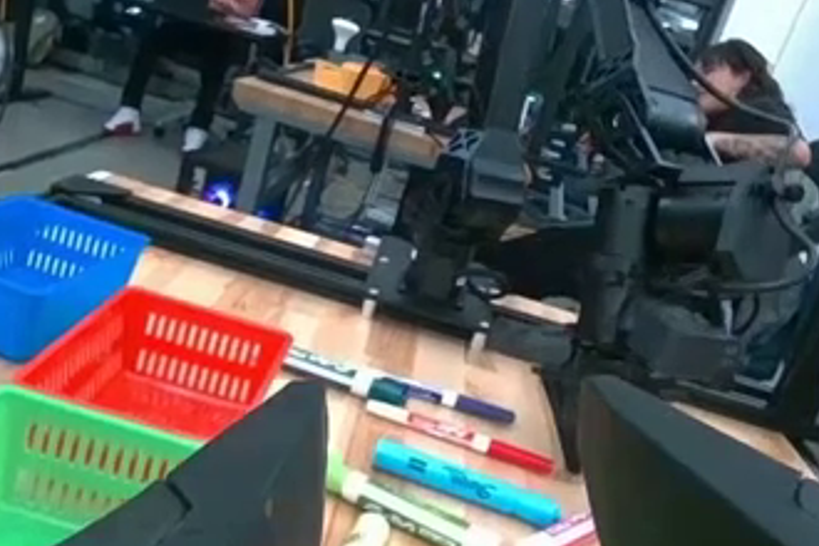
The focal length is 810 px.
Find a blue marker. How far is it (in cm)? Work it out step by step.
Position in the image: (400, 460)
Endpoints: (376, 451), (560, 518)
Apparent span = sqrt((560 - 376)**2 + (518 - 451)**2) = 196 px
True span ~ 12.2 cm
Depth = focal length * true span / apparent span = 810 * 12.2 / 196 = 50.4 cm
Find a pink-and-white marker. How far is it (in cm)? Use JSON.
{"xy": [562, 539], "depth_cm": 47.6}
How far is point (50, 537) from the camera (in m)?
0.374
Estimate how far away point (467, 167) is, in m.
0.712
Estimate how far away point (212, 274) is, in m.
0.752
